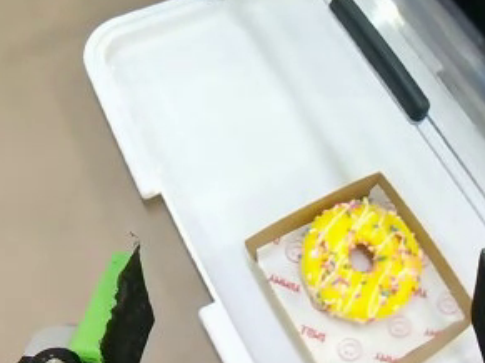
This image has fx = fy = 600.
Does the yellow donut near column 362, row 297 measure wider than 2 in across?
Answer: Yes.
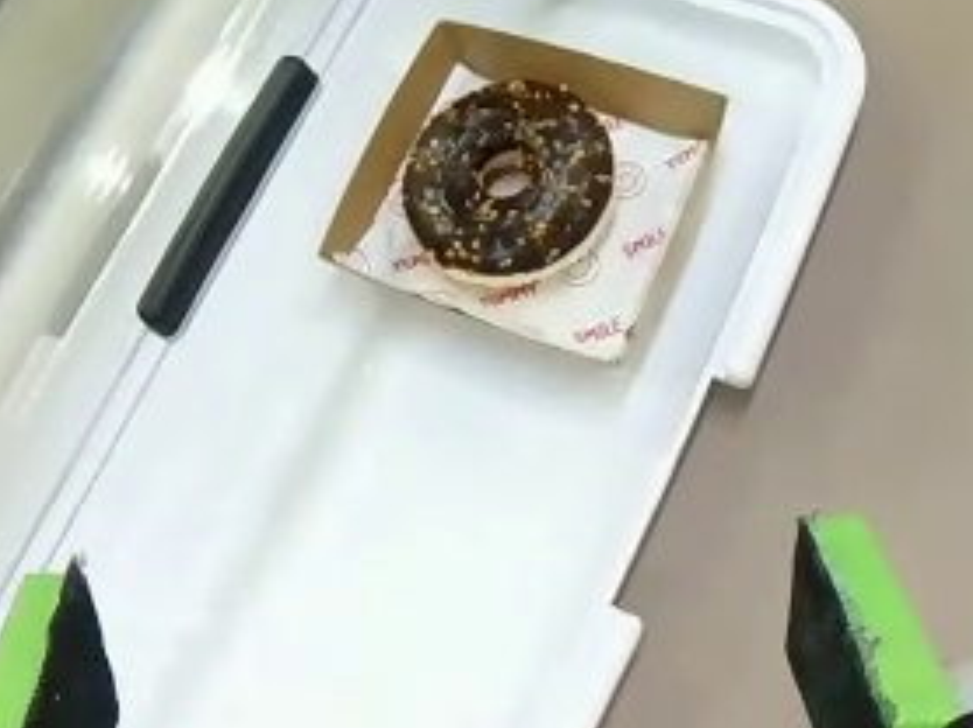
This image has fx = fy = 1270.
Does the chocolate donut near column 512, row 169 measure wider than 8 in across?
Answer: No.
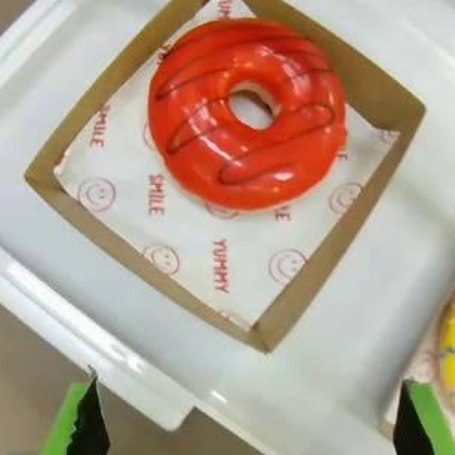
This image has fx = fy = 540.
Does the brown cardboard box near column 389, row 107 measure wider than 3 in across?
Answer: Yes.
